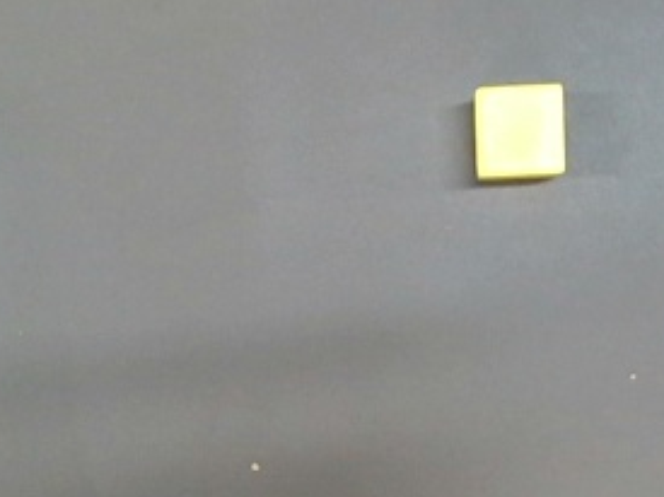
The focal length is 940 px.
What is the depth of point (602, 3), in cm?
55.6
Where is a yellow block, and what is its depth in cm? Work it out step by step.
Position in the image: (517, 117)
Endpoints: (518, 84), (522, 178)
Span in the image = sqrt((522 - 518)**2 + (178 - 84)**2) = 94 px
Real span ~ 5.3 cm
Distance from the camera = focal length * real span / span in the image = 940 * 5.3 / 94 = 53.0 cm
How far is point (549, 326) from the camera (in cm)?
58.2
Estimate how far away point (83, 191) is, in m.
0.582
